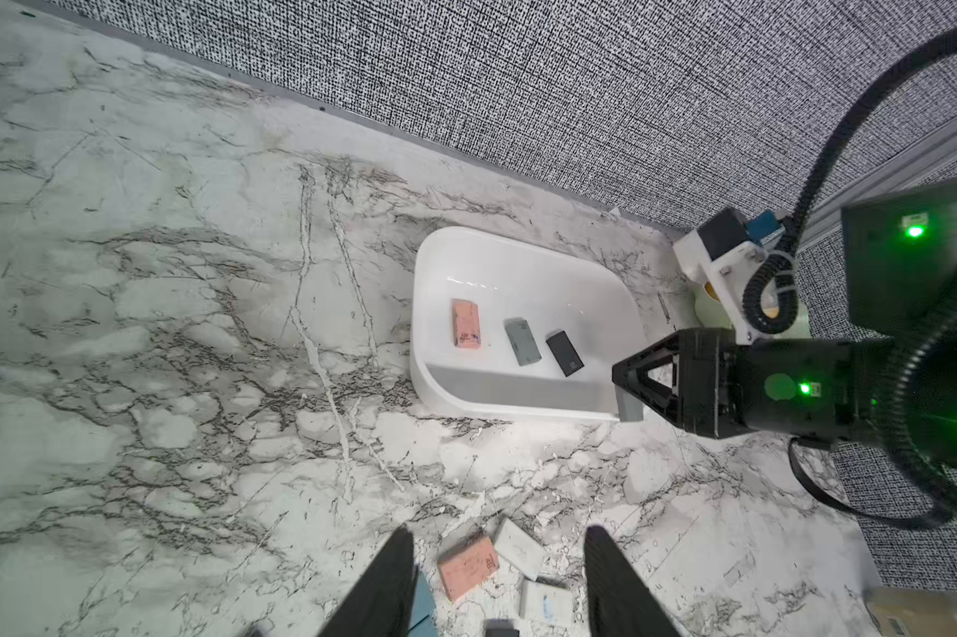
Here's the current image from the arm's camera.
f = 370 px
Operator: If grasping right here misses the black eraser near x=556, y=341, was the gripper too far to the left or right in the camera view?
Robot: Left
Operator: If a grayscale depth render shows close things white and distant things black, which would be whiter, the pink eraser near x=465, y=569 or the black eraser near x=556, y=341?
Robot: The pink eraser
